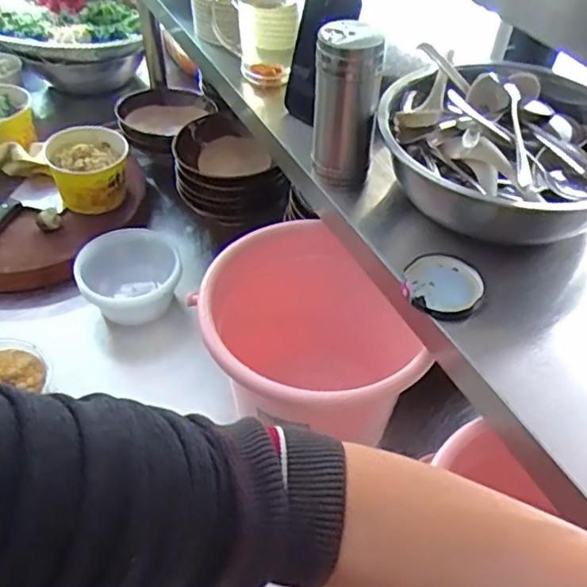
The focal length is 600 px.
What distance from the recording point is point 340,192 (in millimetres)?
651

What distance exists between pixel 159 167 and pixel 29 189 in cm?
25.2

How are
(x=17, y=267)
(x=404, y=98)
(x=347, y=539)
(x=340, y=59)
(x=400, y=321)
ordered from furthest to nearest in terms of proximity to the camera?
(x=17, y=267) → (x=400, y=321) → (x=404, y=98) → (x=340, y=59) → (x=347, y=539)

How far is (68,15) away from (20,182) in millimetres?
445

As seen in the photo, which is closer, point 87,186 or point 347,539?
point 347,539

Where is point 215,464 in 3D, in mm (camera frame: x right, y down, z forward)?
(-33, 71, 249)

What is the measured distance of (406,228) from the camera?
2.177 ft

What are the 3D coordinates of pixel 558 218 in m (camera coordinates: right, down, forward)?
(0.241, -0.068, 0.545)

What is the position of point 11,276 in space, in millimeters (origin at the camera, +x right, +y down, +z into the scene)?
(-414, -25, 876)

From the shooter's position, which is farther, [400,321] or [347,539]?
[400,321]

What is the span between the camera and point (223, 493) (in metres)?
0.242

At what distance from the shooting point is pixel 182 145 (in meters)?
0.961

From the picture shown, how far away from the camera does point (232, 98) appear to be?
1.081 metres

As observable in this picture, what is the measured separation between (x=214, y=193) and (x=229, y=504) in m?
0.734

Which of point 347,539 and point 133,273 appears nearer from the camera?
point 347,539

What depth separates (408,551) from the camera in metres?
0.259

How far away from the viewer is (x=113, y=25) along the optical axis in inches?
45.90

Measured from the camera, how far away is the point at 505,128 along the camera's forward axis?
61.9 cm

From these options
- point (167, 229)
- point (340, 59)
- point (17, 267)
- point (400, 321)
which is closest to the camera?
point (340, 59)

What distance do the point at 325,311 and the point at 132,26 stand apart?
755 mm

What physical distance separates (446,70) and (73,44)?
2.350 feet

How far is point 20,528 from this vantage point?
0.186 m

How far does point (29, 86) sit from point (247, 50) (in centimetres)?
65.2
